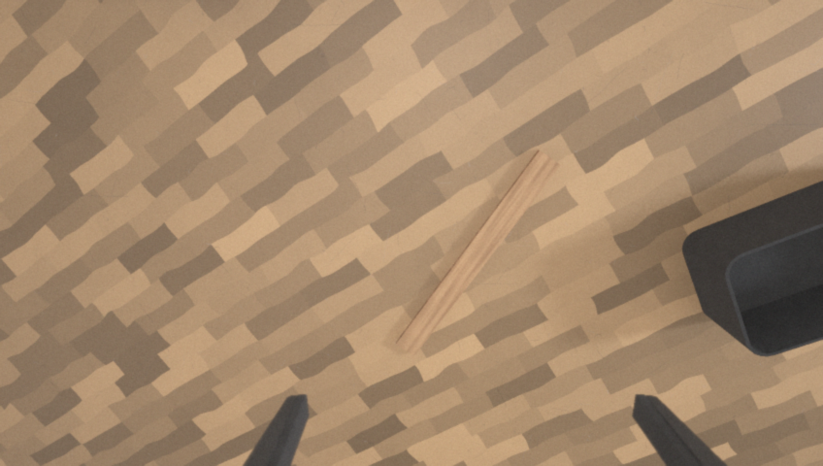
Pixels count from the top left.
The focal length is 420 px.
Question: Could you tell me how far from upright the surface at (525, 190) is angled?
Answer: Roughly 90°.

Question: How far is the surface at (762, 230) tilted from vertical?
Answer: Roughly 0°.

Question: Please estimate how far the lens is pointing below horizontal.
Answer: Roughly 73°.

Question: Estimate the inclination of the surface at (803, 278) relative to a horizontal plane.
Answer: Roughly 0°.

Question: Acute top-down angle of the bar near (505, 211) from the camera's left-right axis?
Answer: Roughly 57°.

